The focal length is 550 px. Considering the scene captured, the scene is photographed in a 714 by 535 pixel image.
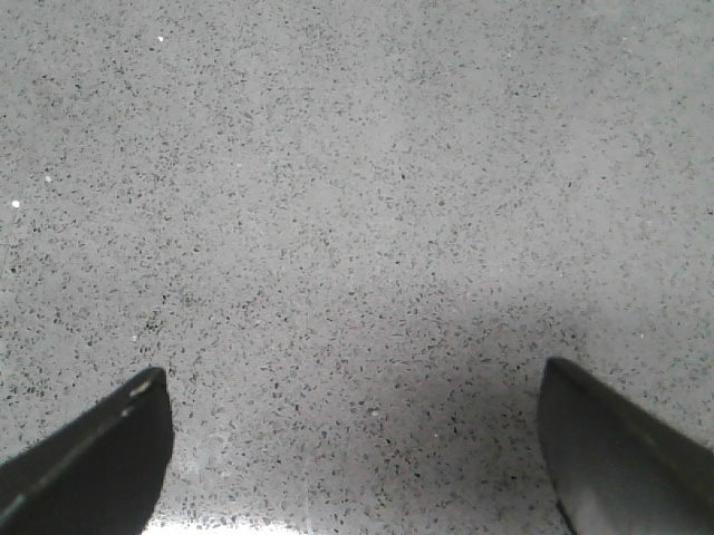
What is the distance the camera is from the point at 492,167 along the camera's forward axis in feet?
1.04

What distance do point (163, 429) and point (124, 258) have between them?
209mm

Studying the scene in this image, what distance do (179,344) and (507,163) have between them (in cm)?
20.7

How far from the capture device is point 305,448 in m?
0.27

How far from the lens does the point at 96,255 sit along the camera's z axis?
299mm

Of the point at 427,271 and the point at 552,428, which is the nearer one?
the point at 552,428

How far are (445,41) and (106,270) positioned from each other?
0.24 metres

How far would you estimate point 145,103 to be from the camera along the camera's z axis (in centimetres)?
33.2

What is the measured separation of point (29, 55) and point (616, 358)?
1.258 ft

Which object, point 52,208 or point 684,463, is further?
point 52,208

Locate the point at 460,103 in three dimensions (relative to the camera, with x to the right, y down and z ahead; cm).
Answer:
(6.4, -9.1, 33.2)

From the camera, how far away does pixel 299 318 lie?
0.29 metres

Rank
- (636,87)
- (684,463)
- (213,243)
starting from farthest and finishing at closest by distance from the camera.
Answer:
1. (636,87)
2. (213,243)
3. (684,463)

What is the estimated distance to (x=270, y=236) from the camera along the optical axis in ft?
0.99

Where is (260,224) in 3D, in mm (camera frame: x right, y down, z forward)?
(-52, -17, 305)

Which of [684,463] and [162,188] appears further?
[162,188]

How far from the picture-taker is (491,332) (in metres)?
0.28

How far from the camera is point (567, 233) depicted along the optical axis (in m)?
0.30

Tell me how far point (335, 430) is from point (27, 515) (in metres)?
0.21

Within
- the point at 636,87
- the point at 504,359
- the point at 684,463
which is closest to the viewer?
the point at 684,463

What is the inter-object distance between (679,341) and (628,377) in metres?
0.03

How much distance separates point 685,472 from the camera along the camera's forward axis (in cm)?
7.4

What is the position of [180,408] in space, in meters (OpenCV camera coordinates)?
(-0.085, 0.076, 0.271)
